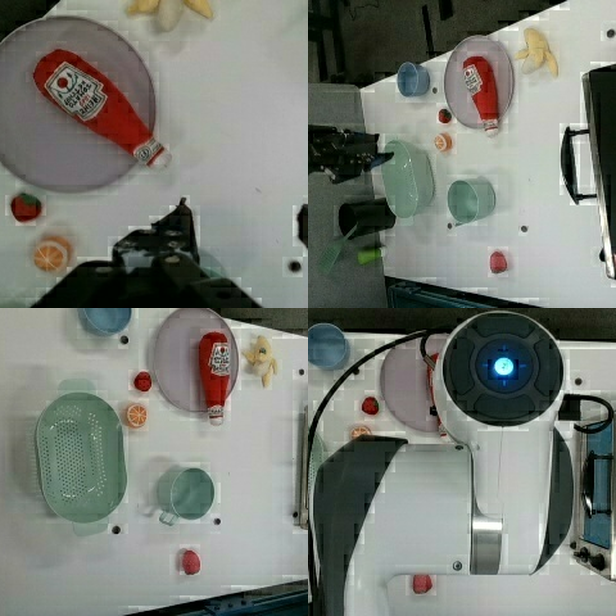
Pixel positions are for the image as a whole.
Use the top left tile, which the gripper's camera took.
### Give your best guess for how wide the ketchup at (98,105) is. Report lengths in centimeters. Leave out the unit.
6.2

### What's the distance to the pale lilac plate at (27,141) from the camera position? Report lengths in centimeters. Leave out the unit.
57.0

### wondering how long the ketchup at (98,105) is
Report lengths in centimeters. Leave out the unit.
22.1

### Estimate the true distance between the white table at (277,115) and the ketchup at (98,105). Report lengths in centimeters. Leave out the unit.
26.1

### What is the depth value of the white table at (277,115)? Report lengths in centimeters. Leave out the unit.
58.2

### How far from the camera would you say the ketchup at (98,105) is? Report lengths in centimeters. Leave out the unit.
52.3

